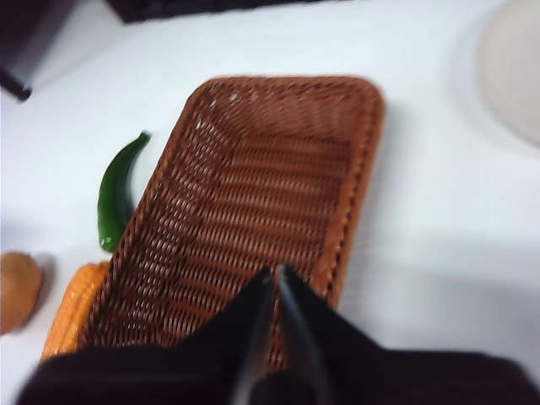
the basket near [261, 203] less than 400 millimeters from the end effector fingertips
Yes.
Determine if the end effector, advanced 500 millimeters along its pointing direction, would still be short of the cucumber.
No.
Figure out whether the cucumber lies left or right of the hand. Use a full sentence.
The side of the gripper that the cucumber is on is the left.
